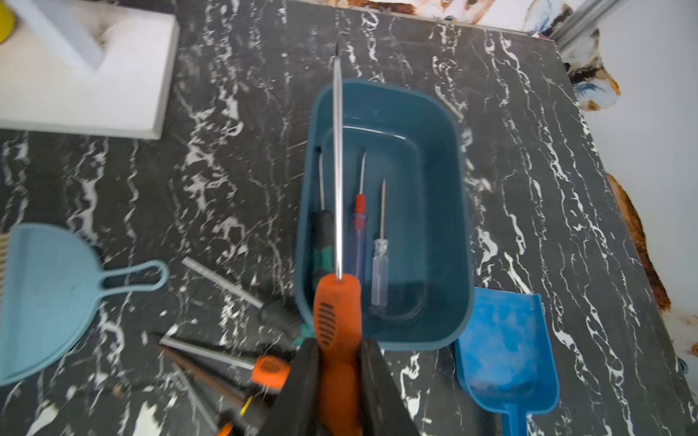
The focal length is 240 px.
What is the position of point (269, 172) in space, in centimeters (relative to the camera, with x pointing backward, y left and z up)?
(-28.3, 8.3, 4.4)

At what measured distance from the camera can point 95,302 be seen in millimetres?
215

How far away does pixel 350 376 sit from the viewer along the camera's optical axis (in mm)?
84

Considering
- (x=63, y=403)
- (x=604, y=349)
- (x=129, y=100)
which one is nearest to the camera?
(x=63, y=403)

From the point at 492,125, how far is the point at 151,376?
50.2cm

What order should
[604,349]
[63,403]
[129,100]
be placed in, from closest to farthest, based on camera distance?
[63,403] → [129,100] → [604,349]

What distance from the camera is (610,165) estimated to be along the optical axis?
0.443m

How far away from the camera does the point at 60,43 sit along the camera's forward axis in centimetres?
23.0

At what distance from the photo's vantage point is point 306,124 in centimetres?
30.9

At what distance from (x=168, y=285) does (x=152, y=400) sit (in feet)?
0.296

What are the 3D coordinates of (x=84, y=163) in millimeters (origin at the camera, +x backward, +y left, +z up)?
(-246, 260, 48)

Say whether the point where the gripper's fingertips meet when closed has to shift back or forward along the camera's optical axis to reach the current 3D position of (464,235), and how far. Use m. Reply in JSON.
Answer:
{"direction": "forward", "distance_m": 0.145}

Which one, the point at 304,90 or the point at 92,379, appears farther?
the point at 304,90

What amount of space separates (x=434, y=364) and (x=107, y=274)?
13.12 inches

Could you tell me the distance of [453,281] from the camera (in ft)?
0.805

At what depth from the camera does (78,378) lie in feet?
0.668

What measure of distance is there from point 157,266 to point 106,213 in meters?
0.072

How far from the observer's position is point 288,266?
26.1 centimetres

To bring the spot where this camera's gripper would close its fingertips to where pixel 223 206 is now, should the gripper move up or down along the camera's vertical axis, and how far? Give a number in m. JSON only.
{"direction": "up", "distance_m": 0.057}

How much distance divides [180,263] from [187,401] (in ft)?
0.374

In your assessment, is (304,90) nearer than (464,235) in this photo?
No

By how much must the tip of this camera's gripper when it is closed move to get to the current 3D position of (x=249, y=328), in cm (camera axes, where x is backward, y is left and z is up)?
(-14.3, 9.0, -5.5)

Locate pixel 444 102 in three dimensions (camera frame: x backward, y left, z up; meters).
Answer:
(-0.365, -0.155, 0.156)

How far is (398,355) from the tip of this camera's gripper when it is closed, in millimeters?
198

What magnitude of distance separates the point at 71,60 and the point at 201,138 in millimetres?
137

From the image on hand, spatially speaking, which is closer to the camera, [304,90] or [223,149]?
[223,149]

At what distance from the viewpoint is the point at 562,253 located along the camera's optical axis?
1.111ft
